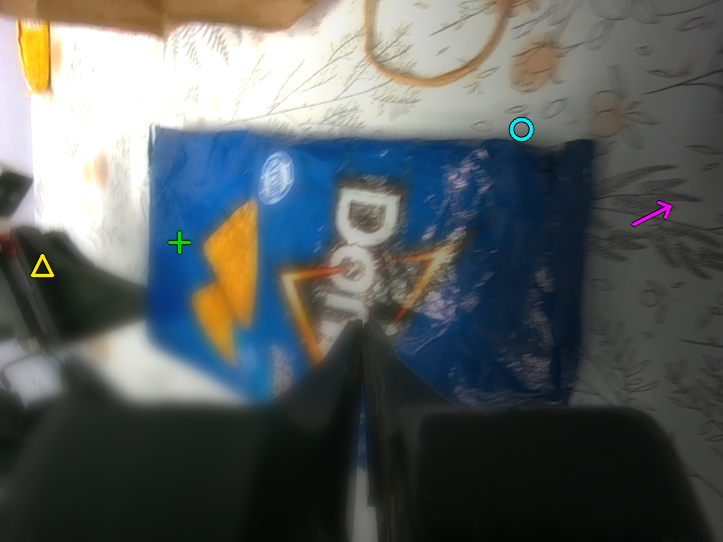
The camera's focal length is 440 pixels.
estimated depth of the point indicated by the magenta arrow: 15.6 cm
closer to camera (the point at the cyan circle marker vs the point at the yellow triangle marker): The point at the cyan circle marker
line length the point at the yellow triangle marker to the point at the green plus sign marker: 11.8 cm
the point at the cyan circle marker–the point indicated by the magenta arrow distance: 6.4 cm
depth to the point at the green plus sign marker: 31.4 cm
